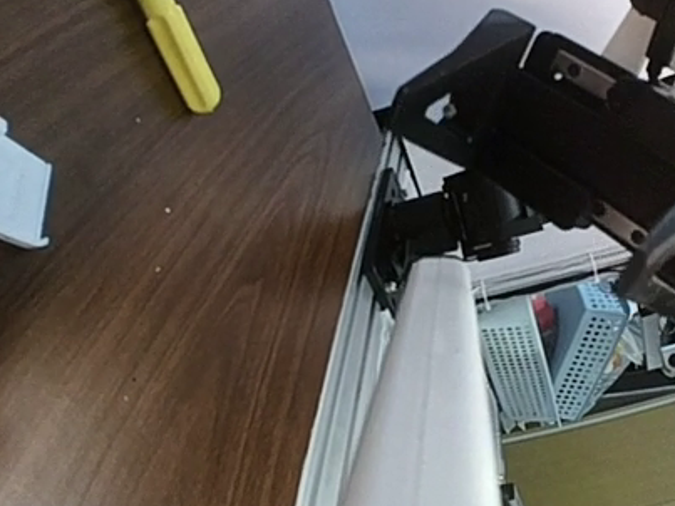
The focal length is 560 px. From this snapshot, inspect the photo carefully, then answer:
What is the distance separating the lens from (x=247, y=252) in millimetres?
306

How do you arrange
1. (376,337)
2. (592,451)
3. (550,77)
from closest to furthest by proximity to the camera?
(550,77), (376,337), (592,451)

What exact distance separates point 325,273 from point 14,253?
0.260 meters

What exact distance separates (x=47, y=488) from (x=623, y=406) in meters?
3.134

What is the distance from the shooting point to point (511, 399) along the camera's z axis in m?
0.960

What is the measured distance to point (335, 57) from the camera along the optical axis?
1.839 ft

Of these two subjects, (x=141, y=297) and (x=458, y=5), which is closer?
(x=141, y=297)

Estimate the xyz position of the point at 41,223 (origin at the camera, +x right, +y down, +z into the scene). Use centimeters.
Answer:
(-9.9, -0.8, 17.2)

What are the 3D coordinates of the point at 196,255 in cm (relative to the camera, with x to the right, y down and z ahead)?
(-6.6, 0.2, 26.0)

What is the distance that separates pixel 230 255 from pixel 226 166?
0.052 meters

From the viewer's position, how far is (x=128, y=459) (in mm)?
184

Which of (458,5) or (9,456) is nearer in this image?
(9,456)

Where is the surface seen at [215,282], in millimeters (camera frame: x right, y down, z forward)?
(-59, 14, 270)

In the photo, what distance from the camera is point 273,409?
288mm

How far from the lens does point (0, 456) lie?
13.7 centimetres

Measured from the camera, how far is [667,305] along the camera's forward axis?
0.163 meters

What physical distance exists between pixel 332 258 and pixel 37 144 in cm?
26.8

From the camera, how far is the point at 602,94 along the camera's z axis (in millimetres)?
196

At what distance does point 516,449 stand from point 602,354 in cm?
215.7

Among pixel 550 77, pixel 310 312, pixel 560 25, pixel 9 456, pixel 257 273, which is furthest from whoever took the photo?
pixel 560 25

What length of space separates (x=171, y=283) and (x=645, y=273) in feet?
0.607

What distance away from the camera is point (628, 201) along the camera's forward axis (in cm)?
19.9

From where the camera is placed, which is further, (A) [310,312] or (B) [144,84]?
(A) [310,312]
